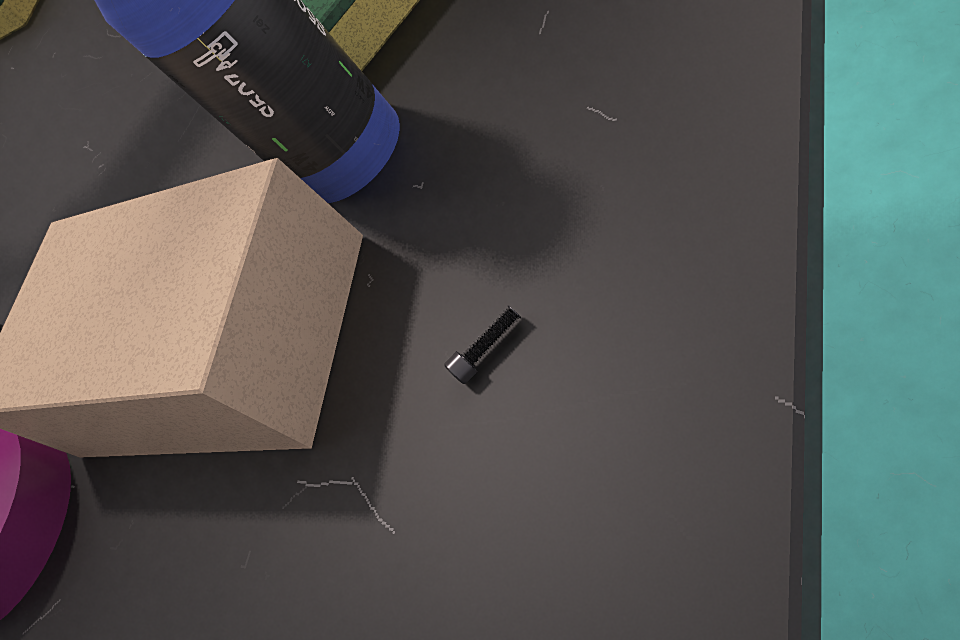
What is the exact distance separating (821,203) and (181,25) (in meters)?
0.178

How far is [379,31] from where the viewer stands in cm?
29.3

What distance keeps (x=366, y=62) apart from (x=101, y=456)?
0.568ft

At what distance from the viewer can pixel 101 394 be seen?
8.12 inches

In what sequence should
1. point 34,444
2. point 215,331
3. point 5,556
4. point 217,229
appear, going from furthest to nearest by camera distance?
point 34,444 → point 5,556 → point 217,229 → point 215,331

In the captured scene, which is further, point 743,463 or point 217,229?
point 217,229

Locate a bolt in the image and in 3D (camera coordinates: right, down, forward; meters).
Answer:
(482,345), at (0.001, 0.007, 0.200)

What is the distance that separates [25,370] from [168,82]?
19.9 cm

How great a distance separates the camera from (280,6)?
221 millimetres

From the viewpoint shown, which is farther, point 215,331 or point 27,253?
point 27,253

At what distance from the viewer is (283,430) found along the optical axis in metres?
0.209

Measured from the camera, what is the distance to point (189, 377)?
0.627 feet

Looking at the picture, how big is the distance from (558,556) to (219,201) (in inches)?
5.42

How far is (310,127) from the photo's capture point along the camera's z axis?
24.0 centimetres

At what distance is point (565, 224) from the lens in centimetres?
21.2

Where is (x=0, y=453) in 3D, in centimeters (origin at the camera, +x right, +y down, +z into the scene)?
(-16.4, 4.6, 26.2)

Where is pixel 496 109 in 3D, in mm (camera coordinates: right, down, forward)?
(5, -68, 248)

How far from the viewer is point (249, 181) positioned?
0.719 feet
